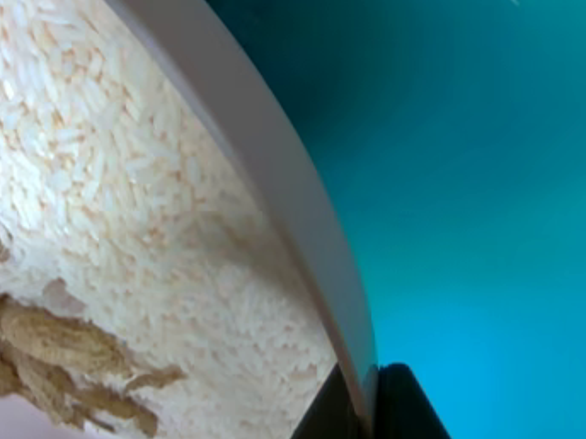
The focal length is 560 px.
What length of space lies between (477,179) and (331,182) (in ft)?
0.194

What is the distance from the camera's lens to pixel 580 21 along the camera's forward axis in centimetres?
17.4

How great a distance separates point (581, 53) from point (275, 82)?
0.114 meters

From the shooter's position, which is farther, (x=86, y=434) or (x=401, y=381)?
(x=86, y=434)

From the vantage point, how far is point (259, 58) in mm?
216

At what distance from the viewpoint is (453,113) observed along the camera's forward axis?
0.657 feet

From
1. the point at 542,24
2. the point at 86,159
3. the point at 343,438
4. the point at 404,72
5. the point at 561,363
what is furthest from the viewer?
the point at 561,363

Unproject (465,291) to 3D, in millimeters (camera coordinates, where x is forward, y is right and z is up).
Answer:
(228, 73, -31)

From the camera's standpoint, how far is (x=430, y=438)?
66 millimetres

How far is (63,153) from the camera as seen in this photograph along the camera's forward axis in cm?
9.9

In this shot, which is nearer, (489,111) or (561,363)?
(489,111)

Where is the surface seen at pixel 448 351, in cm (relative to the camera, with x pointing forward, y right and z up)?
(24.1, 7.0, -5.9)

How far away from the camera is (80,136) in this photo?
0.314 ft

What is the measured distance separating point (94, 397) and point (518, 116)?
160 mm

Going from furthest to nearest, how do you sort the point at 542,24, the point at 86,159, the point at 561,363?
the point at 561,363 > the point at 542,24 > the point at 86,159

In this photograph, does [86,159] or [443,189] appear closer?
[86,159]

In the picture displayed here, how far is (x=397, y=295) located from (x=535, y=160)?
8.2 cm

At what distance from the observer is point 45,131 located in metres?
0.098

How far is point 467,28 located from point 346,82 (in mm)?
49

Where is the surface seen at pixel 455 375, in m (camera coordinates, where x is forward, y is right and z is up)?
(0.246, 0.074, -0.071)

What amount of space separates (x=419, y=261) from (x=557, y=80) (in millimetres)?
90

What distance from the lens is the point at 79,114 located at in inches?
3.69

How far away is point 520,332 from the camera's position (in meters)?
0.228
